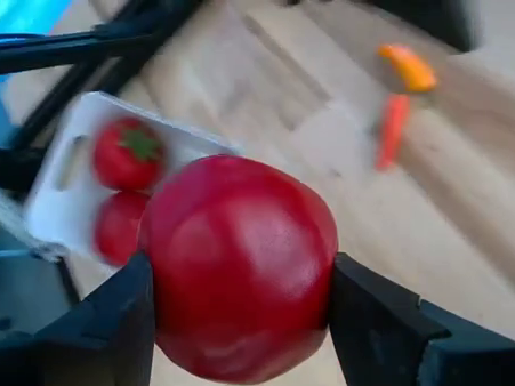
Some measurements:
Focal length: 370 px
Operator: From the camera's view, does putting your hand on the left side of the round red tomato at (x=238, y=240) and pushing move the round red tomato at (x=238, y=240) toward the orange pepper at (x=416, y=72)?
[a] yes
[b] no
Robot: [a] yes
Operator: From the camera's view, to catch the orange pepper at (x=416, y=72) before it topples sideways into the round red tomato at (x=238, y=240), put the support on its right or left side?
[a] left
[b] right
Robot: [a] left
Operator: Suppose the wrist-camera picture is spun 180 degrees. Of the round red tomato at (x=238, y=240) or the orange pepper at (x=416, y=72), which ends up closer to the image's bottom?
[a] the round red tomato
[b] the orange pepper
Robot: [b] the orange pepper
